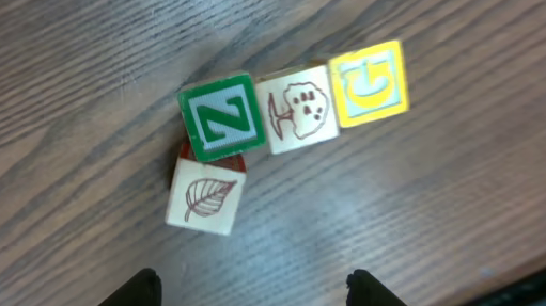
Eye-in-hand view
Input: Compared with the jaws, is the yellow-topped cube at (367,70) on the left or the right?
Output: right
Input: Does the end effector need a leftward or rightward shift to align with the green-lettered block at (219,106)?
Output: left
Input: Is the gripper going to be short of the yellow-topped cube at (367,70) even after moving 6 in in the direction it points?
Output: no
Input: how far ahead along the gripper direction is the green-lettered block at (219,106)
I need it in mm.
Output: 62
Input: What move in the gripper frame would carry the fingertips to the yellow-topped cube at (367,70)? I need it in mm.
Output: 47 to the right, 45 up, 71 forward
